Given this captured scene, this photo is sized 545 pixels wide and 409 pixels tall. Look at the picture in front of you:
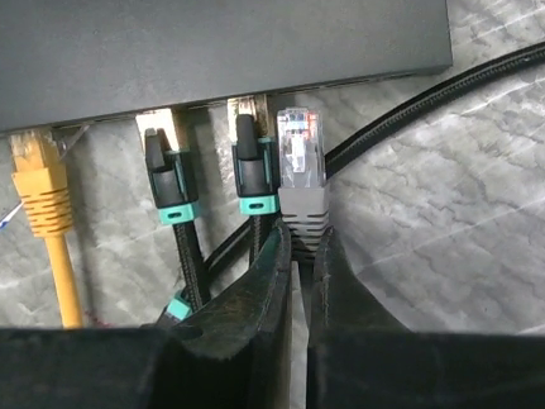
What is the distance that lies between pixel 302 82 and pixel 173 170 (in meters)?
0.048

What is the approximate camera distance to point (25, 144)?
0.527 ft

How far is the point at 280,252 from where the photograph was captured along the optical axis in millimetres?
120

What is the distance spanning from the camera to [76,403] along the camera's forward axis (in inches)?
1.31

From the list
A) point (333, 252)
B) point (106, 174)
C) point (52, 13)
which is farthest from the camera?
point (106, 174)

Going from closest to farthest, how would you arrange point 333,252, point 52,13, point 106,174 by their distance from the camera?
point 333,252 < point 52,13 < point 106,174

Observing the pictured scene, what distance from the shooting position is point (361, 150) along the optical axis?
0.150m

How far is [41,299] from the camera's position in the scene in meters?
0.188

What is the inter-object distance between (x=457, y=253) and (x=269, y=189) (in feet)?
0.207

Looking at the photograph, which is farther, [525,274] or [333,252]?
[525,274]

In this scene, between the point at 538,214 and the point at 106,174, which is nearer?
the point at 538,214

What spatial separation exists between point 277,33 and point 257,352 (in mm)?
91

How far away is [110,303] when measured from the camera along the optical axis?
0.183 meters

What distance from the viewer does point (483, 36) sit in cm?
14.1

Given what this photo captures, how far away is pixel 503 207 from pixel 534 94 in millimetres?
35

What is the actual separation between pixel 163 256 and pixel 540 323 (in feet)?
0.413

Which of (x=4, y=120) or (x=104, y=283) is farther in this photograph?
(x=104, y=283)

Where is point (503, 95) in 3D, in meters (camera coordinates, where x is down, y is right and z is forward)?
(-0.033, 0.070, 0.143)

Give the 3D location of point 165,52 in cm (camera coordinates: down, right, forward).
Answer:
(-4.1, -2.9, 13.7)

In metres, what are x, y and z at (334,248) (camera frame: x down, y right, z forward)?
(0.011, 0.015, 0.123)

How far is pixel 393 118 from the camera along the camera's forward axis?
147mm

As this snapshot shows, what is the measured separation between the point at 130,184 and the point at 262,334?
11.2cm

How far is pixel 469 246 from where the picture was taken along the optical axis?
0.502 feet
